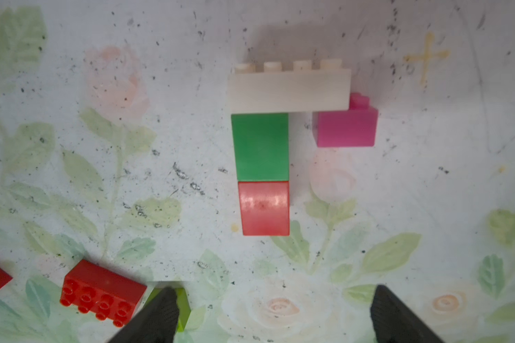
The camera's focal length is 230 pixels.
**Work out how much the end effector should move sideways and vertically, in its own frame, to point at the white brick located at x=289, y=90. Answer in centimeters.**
right 0.7 cm / up 6.5 cm

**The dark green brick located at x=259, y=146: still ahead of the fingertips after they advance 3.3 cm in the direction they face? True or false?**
true

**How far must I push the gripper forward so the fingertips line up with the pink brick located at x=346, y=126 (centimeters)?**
6.0 cm

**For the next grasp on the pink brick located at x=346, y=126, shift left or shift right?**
right

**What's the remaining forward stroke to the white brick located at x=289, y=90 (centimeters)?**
6.2 cm

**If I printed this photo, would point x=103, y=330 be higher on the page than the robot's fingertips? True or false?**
false

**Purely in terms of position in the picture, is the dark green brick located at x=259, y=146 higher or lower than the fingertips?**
higher

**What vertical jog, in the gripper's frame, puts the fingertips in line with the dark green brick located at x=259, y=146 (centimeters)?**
up 3.6 cm

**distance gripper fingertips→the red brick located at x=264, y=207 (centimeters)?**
5.9 cm

